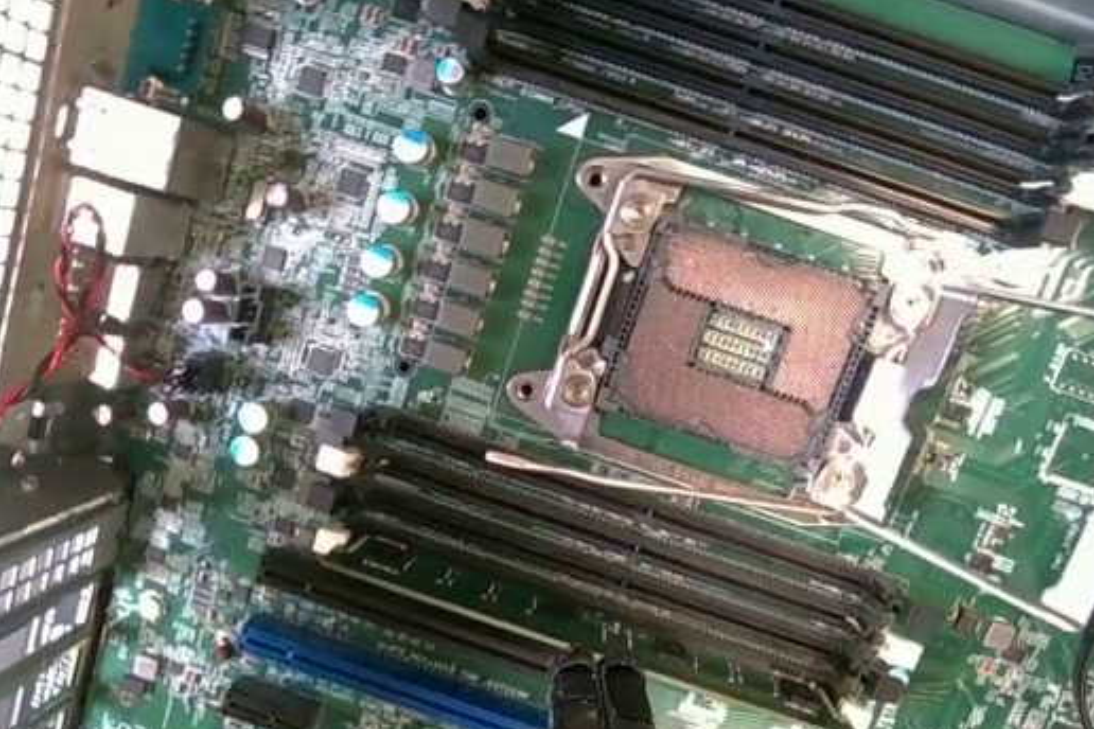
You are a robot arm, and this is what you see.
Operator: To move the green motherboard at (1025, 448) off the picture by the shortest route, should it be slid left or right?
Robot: right
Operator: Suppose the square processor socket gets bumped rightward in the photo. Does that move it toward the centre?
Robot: no
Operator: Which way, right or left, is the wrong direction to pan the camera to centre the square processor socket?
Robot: left
